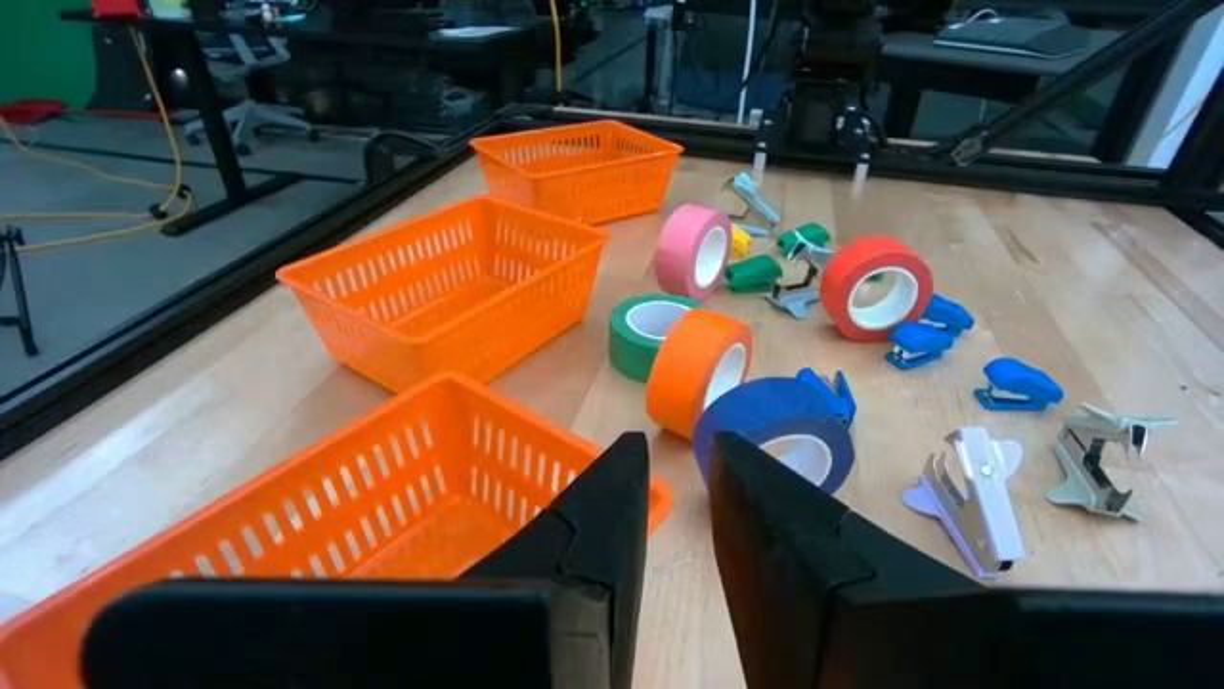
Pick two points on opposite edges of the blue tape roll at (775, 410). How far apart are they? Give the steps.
True size ≈ 5.9 cm
Opposite edges: (697, 427), (850, 438)
Apparent size = sqrt((850 - 697)^2 + (438 - 427)^2) = 153 px
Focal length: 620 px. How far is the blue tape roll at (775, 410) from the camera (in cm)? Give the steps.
Distance from the camera = focal length * true size / apparent size = 620 * 5.9 / 153 = 23.9 cm
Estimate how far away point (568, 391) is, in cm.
33.7
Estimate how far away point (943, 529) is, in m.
0.265
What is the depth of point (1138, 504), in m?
0.281
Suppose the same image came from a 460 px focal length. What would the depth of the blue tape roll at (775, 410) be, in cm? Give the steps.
Distance from the camera = focal length * true size / apparent size = 460 * 5.9 / 153 = 17.7 cm
